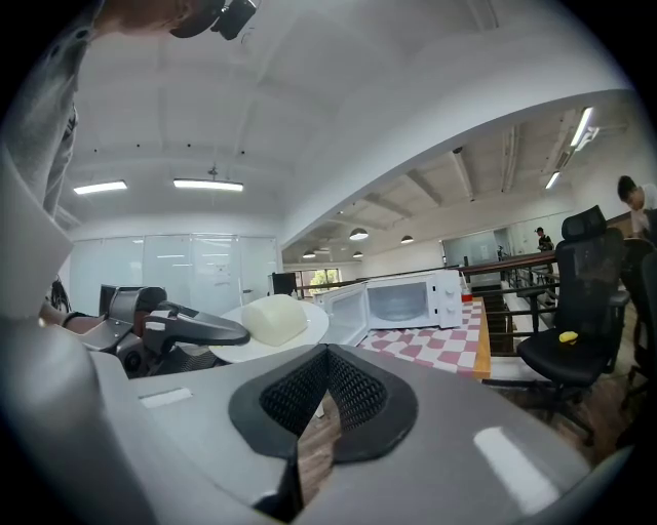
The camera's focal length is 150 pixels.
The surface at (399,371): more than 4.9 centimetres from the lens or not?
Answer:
yep
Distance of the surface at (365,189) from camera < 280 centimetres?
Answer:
yep
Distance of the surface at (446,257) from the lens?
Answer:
471 centimetres
